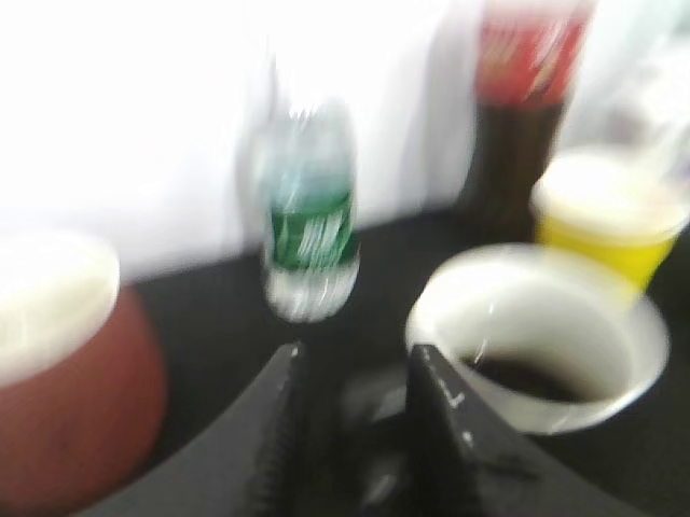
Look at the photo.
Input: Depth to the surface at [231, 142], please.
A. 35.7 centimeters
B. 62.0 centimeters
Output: A
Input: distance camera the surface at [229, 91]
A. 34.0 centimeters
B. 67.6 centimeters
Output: A
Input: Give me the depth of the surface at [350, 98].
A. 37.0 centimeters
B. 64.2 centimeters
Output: A
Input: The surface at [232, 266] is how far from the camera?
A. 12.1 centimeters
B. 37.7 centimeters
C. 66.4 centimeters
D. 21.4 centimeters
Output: B
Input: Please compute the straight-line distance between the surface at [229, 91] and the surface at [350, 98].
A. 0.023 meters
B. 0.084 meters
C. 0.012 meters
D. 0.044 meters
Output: B
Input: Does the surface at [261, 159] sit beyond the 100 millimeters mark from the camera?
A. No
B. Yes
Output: B
